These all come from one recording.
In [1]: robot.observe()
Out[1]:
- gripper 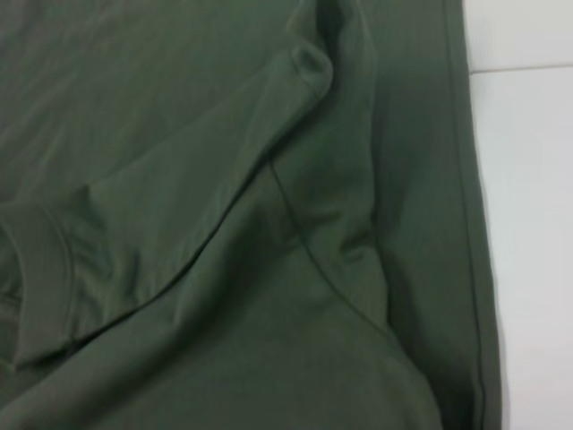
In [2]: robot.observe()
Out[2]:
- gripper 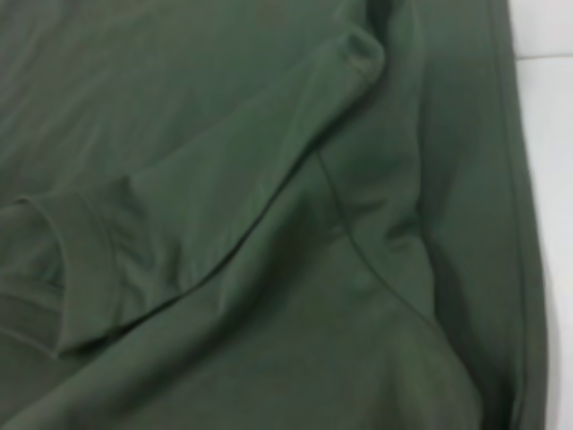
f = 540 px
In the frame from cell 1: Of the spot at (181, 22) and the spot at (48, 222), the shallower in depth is the spot at (48, 222).
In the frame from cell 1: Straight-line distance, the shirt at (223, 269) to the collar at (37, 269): 4.8 inches.
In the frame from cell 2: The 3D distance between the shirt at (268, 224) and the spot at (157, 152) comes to 5.1 inches.
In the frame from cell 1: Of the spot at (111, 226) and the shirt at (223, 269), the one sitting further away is the spot at (111, 226).
